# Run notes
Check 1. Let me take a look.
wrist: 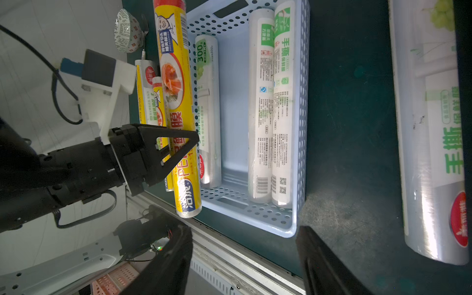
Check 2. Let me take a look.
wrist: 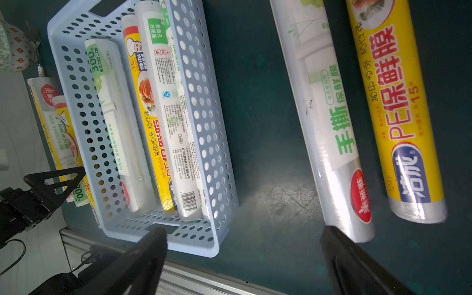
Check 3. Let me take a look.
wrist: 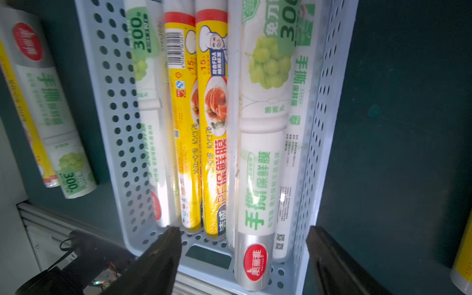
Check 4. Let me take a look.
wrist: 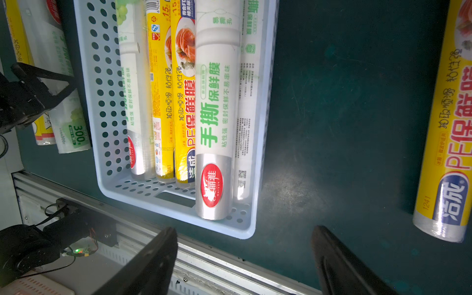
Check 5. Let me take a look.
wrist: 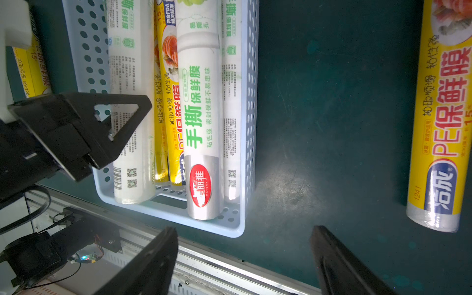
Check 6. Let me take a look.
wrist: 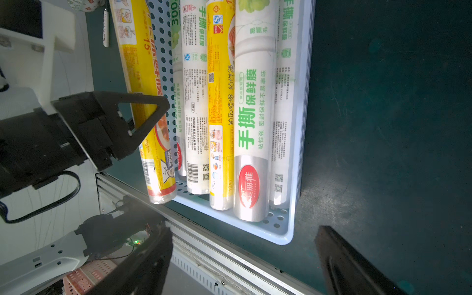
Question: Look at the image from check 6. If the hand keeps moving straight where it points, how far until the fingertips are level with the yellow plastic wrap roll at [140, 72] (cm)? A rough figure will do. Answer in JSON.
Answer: {"value_cm": 14}

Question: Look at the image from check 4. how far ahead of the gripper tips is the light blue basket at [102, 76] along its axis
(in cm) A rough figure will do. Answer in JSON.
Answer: {"value_cm": 19}

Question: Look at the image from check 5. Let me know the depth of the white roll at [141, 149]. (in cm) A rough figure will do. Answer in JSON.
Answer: {"value_cm": 22}

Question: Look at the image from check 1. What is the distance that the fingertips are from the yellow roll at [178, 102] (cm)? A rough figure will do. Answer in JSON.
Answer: {"value_cm": 18}

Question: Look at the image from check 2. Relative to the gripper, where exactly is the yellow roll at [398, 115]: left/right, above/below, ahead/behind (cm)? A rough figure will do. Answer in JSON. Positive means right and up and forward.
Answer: {"right_cm": 14, "up_cm": 4, "forward_cm": 8}

